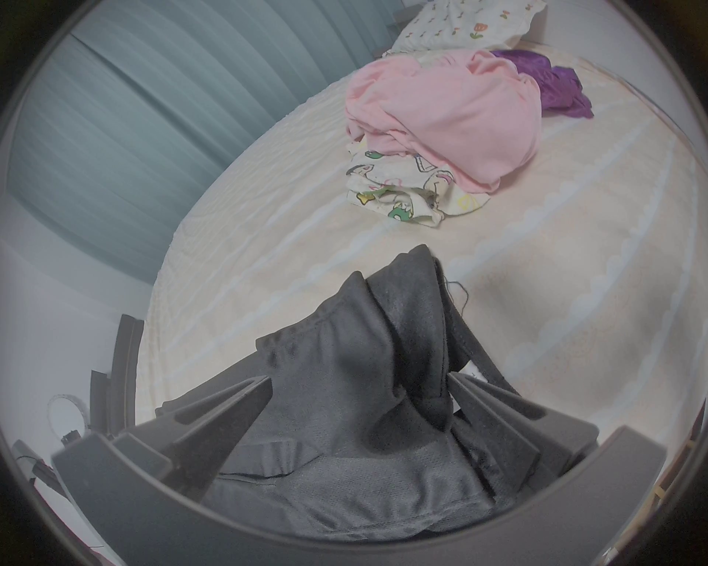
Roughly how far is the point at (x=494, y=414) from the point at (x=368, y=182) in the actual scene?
Approx. 195 millimeters.
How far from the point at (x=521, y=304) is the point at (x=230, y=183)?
Approx. 853 millimeters.
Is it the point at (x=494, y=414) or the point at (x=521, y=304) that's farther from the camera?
The point at (x=521, y=304).
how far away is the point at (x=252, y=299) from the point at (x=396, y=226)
Approx. 199 millimeters.
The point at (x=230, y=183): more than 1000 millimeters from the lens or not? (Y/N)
N.
